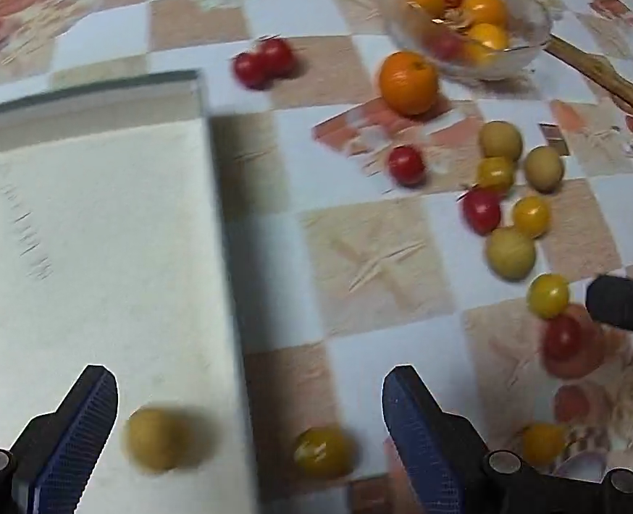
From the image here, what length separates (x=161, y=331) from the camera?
0.178m

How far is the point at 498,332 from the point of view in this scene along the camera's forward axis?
20.5 cm

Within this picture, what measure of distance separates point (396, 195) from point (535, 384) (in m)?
0.120

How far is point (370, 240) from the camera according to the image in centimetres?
21.4

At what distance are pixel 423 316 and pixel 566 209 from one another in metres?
0.125

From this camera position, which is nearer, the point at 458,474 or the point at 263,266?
the point at 458,474

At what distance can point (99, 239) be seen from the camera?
7.44 inches

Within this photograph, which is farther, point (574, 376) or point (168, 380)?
point (574, 376)

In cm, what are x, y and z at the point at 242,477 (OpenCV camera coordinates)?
(-2.7, 8.8, 16.1)

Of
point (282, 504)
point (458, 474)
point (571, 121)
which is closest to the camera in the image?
point (458, 474)

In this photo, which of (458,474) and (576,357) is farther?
(576,357)

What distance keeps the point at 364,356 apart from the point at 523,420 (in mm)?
87

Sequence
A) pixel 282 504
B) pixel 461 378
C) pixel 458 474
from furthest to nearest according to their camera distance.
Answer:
pixel 461 378 > pixel 282 504 > pixel 458 474

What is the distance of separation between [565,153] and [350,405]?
0.709ft

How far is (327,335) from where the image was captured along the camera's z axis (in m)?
0.193

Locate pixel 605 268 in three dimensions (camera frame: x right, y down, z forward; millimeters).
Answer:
(178, 7, 231)

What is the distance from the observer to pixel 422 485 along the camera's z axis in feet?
0.276

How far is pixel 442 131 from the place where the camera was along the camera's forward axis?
25.0cm

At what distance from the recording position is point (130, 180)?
20.4 cm

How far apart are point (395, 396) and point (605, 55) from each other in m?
0.408

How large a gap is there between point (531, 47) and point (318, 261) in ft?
0.602

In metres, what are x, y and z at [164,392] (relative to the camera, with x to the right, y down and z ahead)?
(-0.061, 0.056, 0.169)

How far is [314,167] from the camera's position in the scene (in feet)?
0.742
